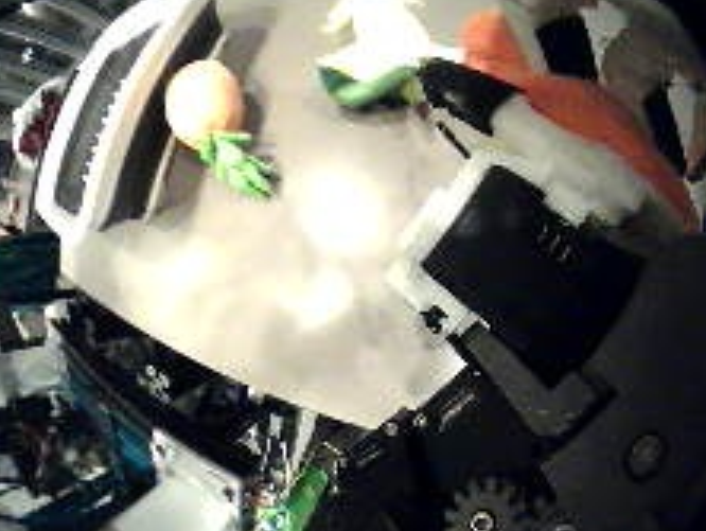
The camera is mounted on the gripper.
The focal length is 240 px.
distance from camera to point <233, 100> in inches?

The camera is 7.6 inches from point <233, 100>.

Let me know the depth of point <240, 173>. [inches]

It's roughly 7.7 inches from the lens.

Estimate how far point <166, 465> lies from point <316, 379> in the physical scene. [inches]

Straight line: 9.6 inches.

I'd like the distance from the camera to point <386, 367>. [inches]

Its depth is about 8.5 inches.

